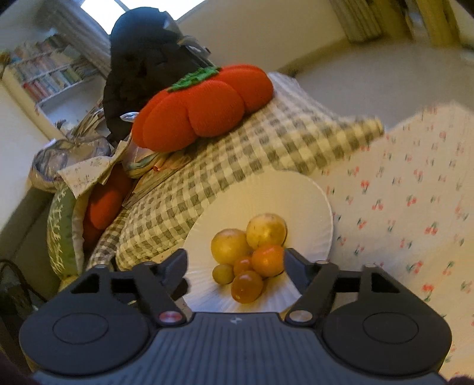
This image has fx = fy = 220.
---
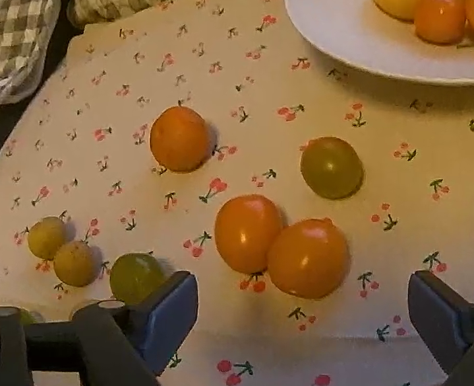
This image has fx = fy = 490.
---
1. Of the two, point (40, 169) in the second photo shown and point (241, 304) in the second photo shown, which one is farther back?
point (40, 169) in the second photo shown
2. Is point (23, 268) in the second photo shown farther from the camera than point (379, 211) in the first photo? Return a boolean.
true
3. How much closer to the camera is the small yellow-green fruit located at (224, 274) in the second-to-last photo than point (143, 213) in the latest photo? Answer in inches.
1.7
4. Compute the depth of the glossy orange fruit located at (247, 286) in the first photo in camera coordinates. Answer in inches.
8.0
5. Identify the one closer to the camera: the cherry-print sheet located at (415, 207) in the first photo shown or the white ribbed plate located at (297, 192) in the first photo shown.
cherry-print sheet
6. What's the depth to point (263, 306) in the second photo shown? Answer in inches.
8.7
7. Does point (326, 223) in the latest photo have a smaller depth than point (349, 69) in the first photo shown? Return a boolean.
true
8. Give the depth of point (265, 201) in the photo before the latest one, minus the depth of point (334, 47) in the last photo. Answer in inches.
2.2
